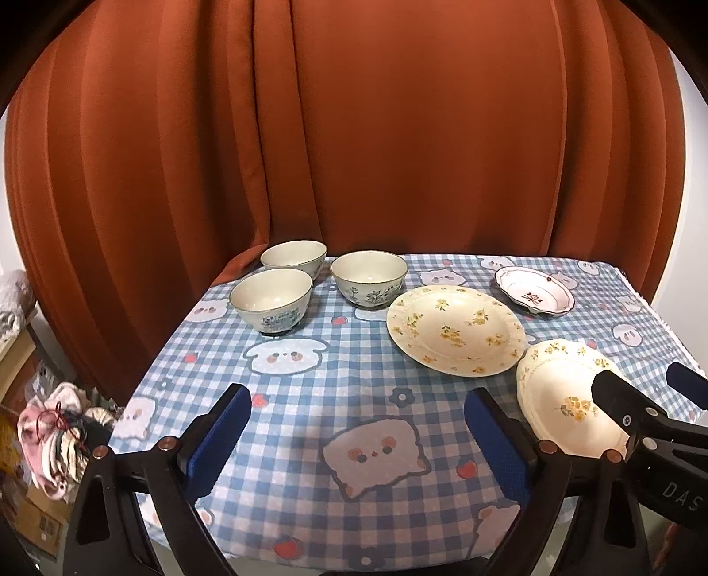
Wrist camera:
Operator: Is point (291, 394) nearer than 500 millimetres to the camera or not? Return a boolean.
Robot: True
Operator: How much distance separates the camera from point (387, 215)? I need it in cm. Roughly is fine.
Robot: Roughly 57 centimetres
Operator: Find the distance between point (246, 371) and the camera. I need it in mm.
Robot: Roughly 341 millimetres
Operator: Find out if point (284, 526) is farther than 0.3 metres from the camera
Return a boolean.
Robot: False
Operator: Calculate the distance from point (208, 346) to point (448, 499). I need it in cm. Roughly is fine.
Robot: Roughly 39 centimetres
